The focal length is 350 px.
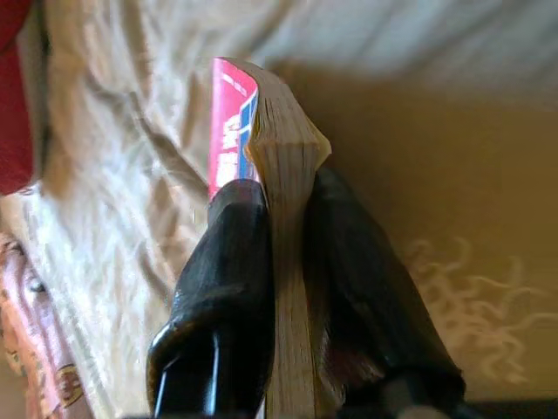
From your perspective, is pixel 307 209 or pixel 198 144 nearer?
pixel 307 209

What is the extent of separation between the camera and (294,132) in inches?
3.20

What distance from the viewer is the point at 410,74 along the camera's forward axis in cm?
10.7

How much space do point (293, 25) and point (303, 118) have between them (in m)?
0.080

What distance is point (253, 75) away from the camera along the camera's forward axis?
0.416 feet

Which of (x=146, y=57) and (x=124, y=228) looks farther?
(x=124, y=228)

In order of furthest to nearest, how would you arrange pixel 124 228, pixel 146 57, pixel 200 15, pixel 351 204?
pixel 124 228 > pixel 146 57 > pixel 200 15 > pixel 351 204

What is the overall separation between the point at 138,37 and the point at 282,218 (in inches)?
12.00

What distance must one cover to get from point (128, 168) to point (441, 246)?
32.4 centimetres

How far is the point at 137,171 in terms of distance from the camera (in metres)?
0.338

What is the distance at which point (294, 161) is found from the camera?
7.7cm

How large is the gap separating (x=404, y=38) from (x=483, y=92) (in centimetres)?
2.9

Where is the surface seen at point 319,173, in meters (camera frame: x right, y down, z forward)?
(0.010, -0.008, 0.083)

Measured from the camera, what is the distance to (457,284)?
0.109m

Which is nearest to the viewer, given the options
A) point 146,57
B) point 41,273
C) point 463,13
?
point 463,13

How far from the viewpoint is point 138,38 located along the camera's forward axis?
1.016 feet

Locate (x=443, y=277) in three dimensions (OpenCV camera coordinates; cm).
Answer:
(5.3, 2.3, 11.1)

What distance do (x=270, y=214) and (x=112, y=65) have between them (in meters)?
0.364

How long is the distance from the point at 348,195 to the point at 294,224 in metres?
0.013

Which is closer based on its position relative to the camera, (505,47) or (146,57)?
(505,47)

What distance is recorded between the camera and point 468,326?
109 millimetres

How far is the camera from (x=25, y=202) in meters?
0.848

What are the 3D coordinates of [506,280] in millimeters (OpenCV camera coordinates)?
(67, 22, 100)
